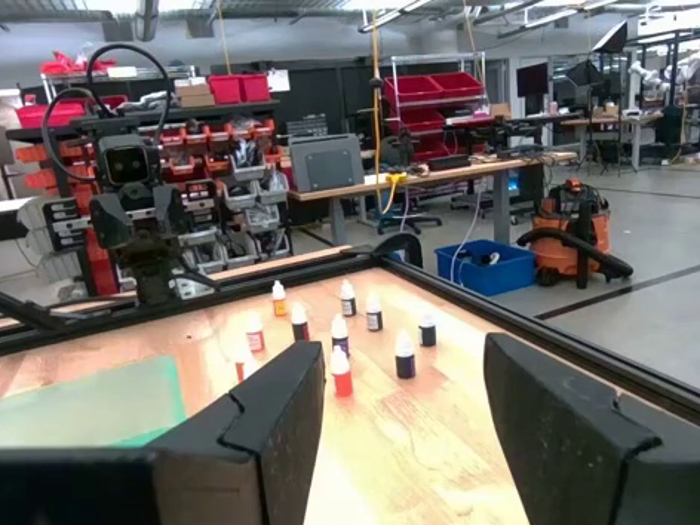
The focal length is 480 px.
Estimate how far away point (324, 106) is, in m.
4.430
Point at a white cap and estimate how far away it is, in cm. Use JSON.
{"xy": [338, 365], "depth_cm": 45.0}
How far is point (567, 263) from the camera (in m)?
2.824
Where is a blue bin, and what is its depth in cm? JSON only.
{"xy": [503, 276], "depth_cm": 282.9}
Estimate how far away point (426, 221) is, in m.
4.325
